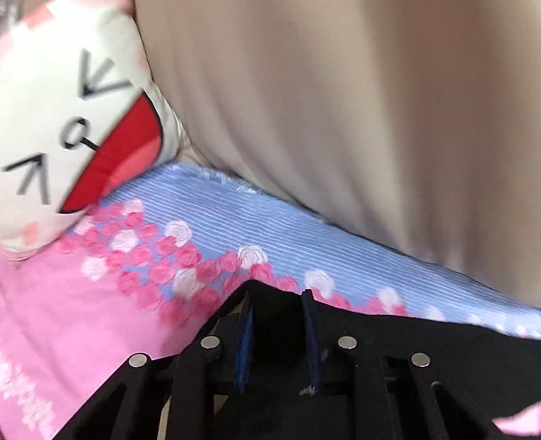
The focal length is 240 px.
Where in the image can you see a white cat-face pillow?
[55, 135]

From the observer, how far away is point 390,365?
0.06 m

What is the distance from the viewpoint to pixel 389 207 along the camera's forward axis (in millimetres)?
281

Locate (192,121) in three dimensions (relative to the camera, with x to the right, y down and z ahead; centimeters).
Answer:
(-11.4, -14.3, 31.9)

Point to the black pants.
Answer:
(458, 355)

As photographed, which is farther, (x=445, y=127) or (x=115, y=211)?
(x=115, y=211)

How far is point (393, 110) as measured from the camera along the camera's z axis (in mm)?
186

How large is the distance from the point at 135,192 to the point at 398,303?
1.393 feet

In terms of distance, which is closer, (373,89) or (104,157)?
(373,89)

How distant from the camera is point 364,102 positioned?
0.638ft

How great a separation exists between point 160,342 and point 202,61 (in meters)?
0.31

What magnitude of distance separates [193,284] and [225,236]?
82 mm

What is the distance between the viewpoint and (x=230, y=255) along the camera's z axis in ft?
0.98

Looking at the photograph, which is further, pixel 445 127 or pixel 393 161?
pixel 393 161

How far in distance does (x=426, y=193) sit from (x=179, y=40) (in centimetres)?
33.7

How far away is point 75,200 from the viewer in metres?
0.25

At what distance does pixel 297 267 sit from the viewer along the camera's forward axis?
30.5 centimetres

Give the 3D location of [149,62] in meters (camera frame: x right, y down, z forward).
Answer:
(-0.169, -0.222, 0.256)

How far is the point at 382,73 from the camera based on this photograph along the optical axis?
0.16m
